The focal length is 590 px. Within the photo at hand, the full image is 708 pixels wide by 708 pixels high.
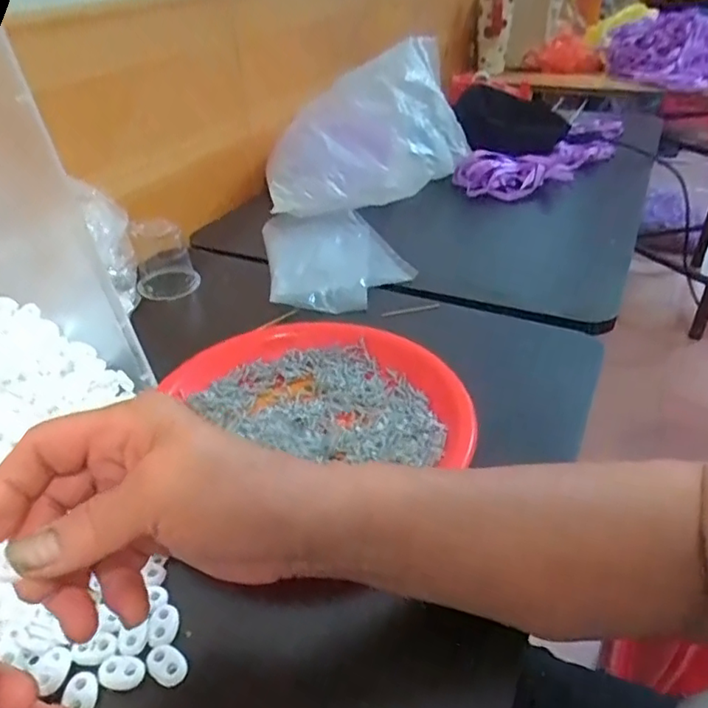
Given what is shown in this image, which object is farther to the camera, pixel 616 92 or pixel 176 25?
pixel 616 92

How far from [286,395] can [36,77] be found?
83.5 centimetres

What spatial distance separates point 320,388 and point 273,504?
23.1cm

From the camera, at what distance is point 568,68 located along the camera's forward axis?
1.535 meters

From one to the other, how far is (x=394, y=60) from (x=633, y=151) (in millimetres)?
405

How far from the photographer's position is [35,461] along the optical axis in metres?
0.242

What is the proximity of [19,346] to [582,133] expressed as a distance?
0.914 m

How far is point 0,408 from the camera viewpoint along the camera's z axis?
1.294 ft

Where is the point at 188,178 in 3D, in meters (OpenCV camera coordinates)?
(-0.294, -0.311, 1.055)

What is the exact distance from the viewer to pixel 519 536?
0.282 m

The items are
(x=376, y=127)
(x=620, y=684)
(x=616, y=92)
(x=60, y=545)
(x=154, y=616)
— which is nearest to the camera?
(x=60, y=545)

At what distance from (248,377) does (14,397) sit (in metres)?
0.165

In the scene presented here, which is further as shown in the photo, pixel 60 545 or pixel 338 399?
pixel 338 399

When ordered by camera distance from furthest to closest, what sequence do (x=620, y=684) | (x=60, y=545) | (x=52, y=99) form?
(x=52, y=99), (x=620, y=684), (x=60, y=545)

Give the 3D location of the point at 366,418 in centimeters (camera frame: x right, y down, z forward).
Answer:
(1.0, 4.8, 44.0)

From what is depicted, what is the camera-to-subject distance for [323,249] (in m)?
0.656

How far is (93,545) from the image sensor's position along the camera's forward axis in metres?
0.228

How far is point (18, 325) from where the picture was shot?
441 millimetres

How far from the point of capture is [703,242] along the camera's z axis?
2.214 metres

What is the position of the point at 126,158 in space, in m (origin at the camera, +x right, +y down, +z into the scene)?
(-0.400, -0.344, 1.044)

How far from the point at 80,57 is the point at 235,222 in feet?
1.516

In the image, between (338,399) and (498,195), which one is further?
(498,195)

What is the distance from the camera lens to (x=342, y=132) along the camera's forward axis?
0.764 meters
